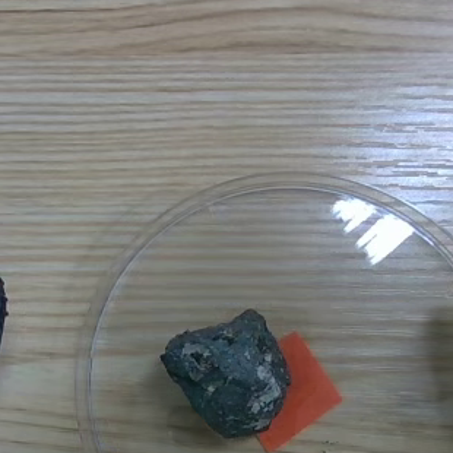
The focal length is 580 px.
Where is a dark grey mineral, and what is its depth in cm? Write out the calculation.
Position in the image: (230, 370)
Endpoints: (207, 327), (259, 432)
Span in pixels = √((259 − 207)² + (432 − 327)²) = 117 px
Real span ≈ 2.4 cm
Distance = focal length × real span ÷ span in pixels = 580 × 2.4 ÷ 117 = 11.9 cm
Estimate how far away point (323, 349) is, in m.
0.130
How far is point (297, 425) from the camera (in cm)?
12.8
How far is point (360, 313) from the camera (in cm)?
13.0
